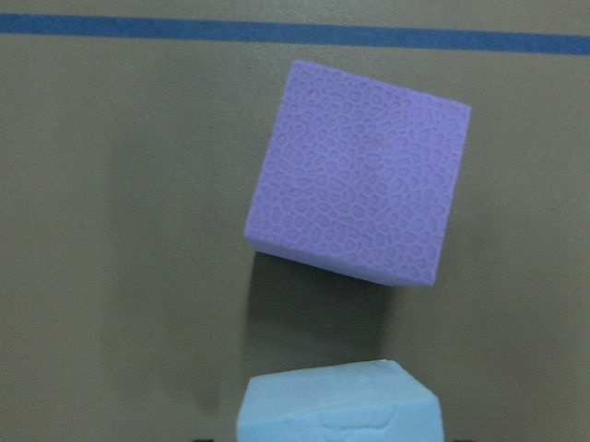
> What's the depth to the spot at pixel <112, 228>? Give it in centimeters. Return JSON.
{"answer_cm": 19.0}
> Compare the depth of the spot at pixel <353, 334> and the spot at pixel <352, 123>; which is closer to the camera? Return JSON.
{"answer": "spot at pixel <352, 123>"}
> how far is it the spot at pixel <284, 269> to the spot at pixel <352, 123>
Give it in centimeters. Return JSON.
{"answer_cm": 7.9}
> does the spot at pixel <61, 367> sit further than 8cm away from the lens
Return JSON.
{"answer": true}
> Give an estimate of the distance between the spot at pixel <61, 367> and the spot at pixel <112, 228>. Give it in centimeters. Return JSON.
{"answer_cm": 6.3}
> the spot at pixel <7, 37> further than 10cm from cam
Return JSON.
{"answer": true}
